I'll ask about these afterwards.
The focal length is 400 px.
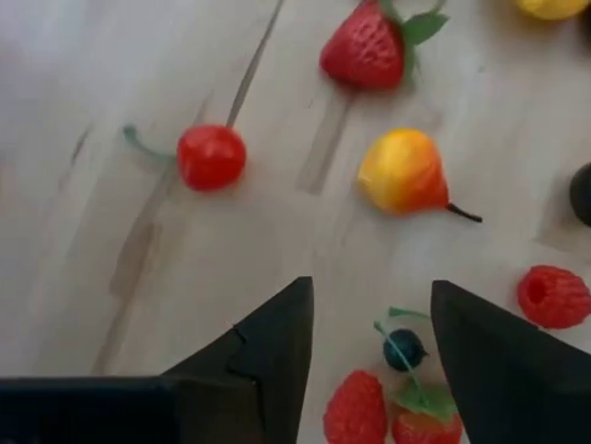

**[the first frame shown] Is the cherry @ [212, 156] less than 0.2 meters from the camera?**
yes

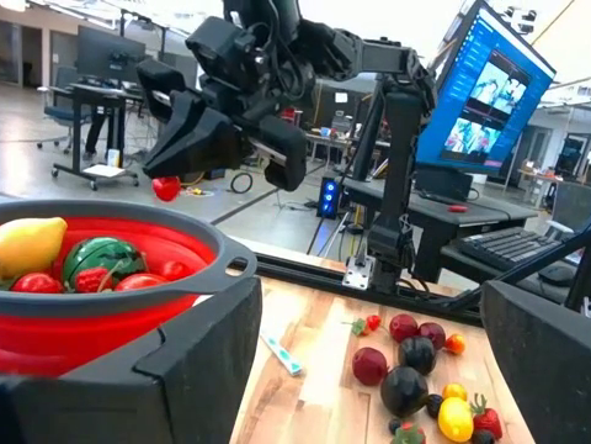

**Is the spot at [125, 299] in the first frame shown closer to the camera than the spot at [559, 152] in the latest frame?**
yes

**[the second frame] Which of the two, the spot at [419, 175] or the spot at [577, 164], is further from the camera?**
the spot at [577, 164]

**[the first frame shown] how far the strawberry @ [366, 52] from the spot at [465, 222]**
0.073 meters

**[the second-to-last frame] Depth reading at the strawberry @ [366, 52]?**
0.139 meters

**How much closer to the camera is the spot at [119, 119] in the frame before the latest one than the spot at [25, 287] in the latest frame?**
0.128 meters

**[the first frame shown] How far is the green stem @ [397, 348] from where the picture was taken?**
0.141 meters

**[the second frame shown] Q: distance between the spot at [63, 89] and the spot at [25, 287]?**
4.043 meters

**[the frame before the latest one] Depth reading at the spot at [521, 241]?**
0.145 meters

